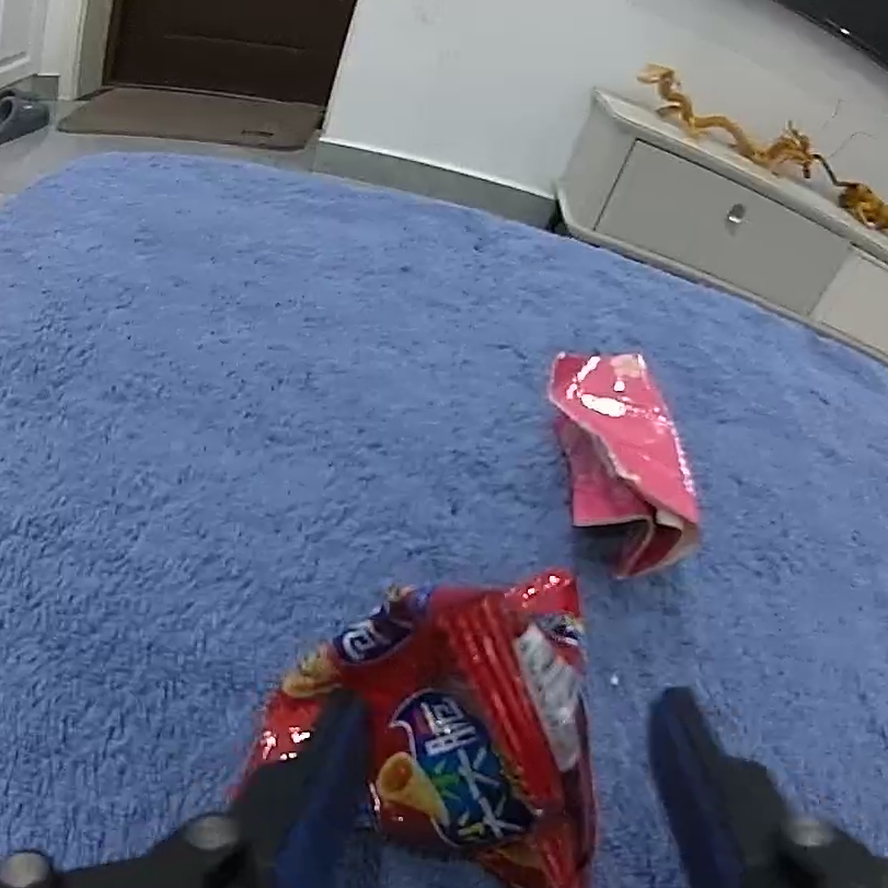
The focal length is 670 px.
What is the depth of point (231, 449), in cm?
18.4
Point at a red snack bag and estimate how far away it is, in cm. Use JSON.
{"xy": [462, 752], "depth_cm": 10.6}
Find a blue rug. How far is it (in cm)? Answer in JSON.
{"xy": [84, 465], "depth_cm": 16.3}
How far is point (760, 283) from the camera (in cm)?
143.7
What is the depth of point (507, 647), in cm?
10.1
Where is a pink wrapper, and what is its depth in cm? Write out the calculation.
Pixel: (626, 460)
Endpoints: (567, 471), (683, 449)
Apparent size = √((683 - 567)² + (471 - 449)²) = 118 px
True size ≈ 3.5 cm
Depth = focal length × true size / apparent size = 670 × 3.5 / 118 = 19.9 cm
